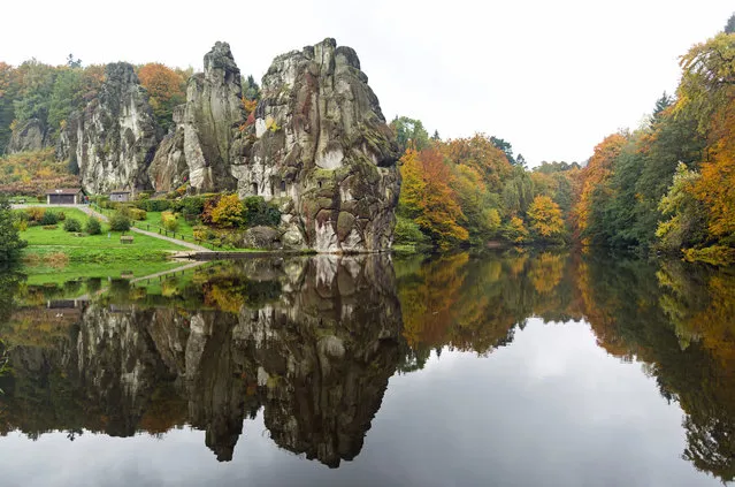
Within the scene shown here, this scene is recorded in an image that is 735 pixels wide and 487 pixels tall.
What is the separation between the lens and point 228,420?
28.5 feet

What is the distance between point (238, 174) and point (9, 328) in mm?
51315

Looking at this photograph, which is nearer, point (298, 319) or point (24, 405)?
point (24, 405)

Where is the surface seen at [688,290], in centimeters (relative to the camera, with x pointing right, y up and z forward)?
(1557, -229, 2317)

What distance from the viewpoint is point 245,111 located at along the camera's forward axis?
77.1m

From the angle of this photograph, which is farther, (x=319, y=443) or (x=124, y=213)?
(x=124, y=213)

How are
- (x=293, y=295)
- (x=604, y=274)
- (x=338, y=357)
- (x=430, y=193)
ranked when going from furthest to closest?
(x=430, y=193) → (x=604, y=274) → (x=293, y=295) → (x=338, y=357)

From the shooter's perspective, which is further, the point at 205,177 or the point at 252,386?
the point at 205,177

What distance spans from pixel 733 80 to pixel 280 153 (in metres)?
46.0

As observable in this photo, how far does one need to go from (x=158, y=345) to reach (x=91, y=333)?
3187 mm

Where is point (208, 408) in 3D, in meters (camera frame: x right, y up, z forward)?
(-3.06, -3.17, 9.20)

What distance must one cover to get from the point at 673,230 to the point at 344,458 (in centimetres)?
4284

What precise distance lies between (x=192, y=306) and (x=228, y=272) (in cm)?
1511

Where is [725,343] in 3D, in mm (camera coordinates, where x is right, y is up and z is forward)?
(9822, -2748, 13109)

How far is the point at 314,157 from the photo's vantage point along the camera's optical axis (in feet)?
197

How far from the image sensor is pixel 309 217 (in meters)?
56.5

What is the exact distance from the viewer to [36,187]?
7781cm

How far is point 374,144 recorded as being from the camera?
60531mm

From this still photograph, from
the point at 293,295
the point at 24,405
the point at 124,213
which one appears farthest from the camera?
the point at 124,213

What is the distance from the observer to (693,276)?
95.4 ft

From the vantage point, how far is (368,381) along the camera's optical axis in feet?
34.9

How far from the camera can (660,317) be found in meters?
17.2

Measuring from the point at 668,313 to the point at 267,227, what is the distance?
45.5 meters
